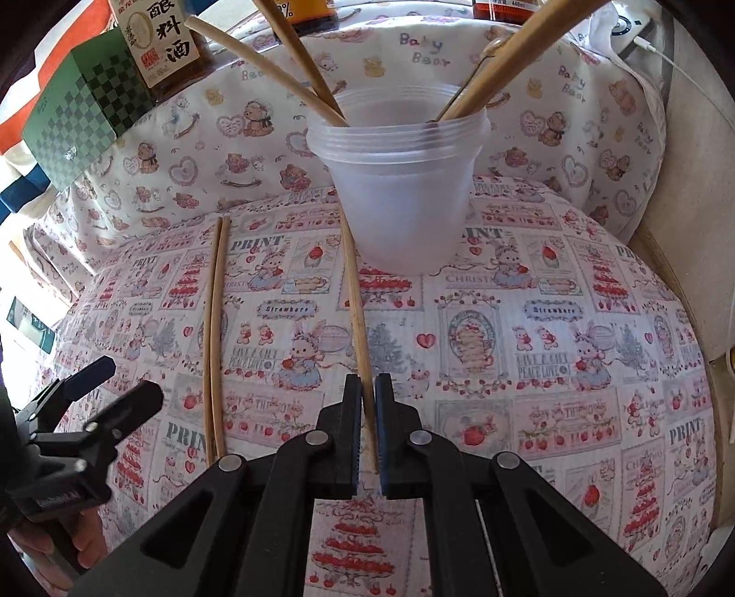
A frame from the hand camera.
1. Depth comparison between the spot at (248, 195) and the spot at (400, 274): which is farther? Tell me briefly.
The spot at (248, 195), I'd say.
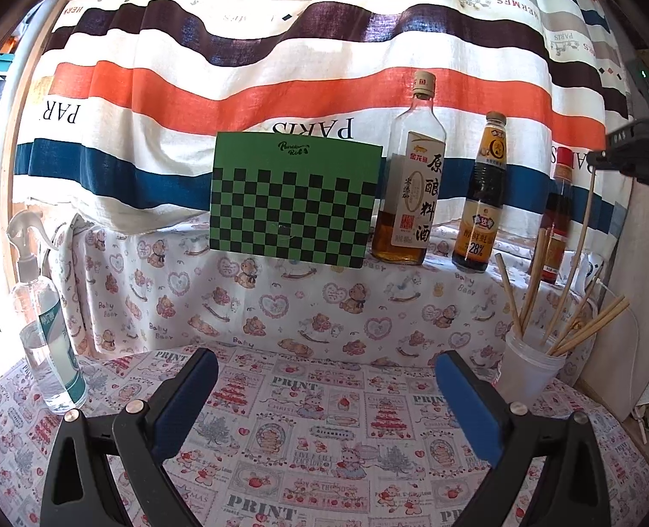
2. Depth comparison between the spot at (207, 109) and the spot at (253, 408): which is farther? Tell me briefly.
The spot at (207, 109), I'd say.
